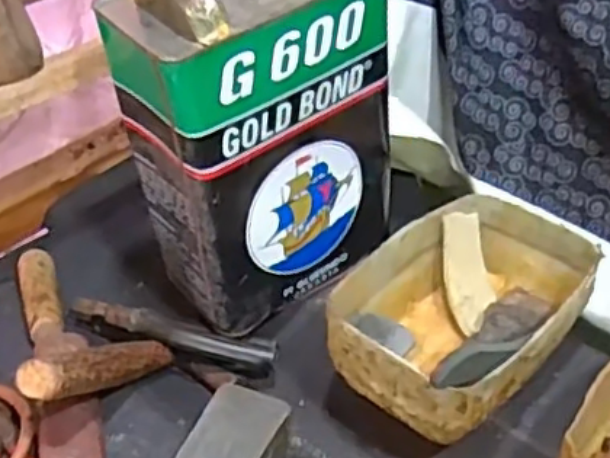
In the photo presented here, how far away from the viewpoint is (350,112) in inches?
22.67

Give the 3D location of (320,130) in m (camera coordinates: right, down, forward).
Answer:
(0.010, -0.065, 0.557)

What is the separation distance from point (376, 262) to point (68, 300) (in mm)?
258

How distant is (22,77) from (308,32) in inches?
7.91

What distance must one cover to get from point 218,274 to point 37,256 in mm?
171

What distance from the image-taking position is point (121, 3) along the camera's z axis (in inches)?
20.53

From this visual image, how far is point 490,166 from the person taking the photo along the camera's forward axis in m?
0.78

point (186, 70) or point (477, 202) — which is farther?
point (477, 202)

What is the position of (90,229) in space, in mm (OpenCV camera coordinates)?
(-183, 0, 705)

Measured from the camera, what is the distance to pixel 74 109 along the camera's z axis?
1117 millimetres

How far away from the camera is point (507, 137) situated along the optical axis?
776 millimetres

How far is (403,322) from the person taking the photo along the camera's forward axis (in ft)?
1.99

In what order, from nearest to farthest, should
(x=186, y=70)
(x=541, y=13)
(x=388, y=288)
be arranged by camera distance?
1. (x=186, y=70)
2. (x=388, y=288)
3. (x=541, y=13)

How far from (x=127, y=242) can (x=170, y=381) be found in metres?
0.16

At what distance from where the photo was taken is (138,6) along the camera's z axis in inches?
20.44

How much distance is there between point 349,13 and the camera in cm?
51.6

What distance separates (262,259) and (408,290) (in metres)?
0.12

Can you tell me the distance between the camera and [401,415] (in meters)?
0.52

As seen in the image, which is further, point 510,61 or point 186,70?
point 510,61

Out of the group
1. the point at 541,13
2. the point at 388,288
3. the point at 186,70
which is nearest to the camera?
the point at 186,70

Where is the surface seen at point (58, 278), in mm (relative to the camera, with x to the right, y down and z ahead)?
(-197, 40, 660)

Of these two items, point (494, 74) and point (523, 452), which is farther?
point (494, 74)

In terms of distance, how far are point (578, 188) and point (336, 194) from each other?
270mm
